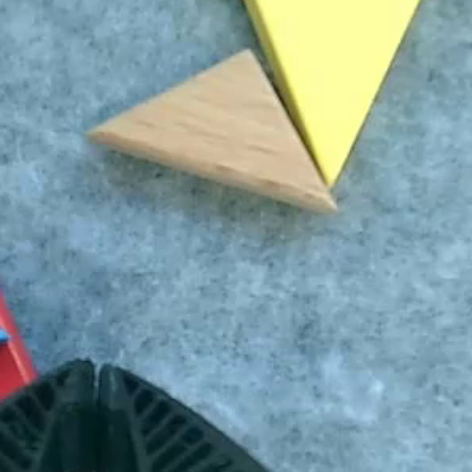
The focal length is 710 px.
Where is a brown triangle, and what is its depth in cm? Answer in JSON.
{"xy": [221, 127], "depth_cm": 12.9}
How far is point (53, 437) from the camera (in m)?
0.104
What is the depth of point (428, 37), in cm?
14.1
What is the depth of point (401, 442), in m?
0.130
